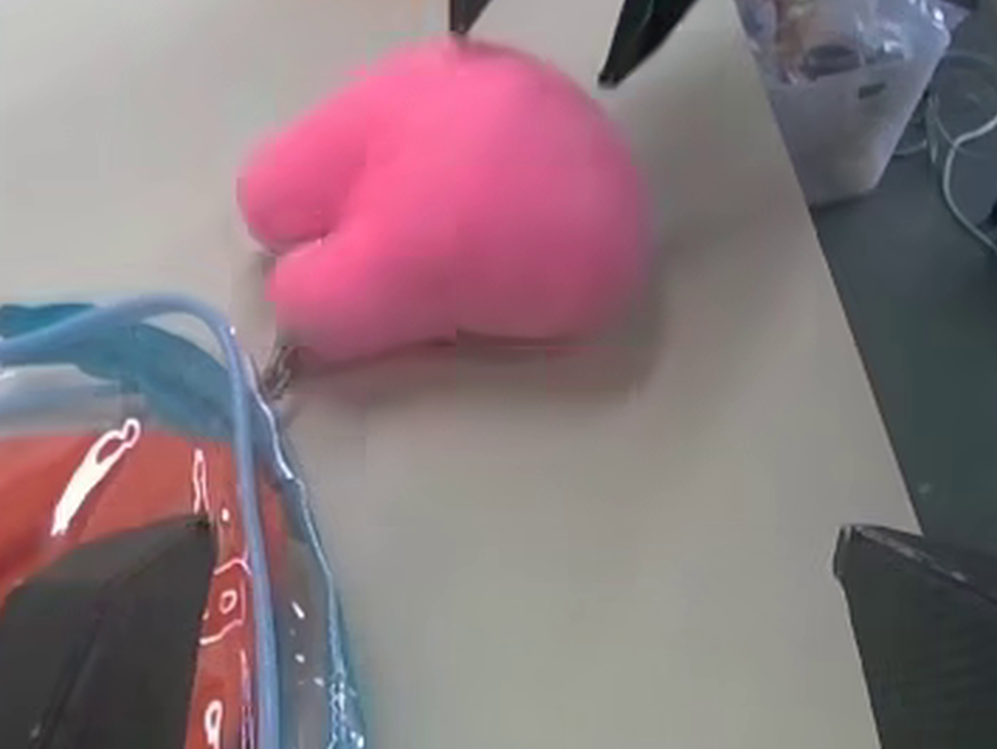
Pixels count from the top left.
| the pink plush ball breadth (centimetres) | 9.9 |
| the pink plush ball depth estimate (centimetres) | 25.2 |
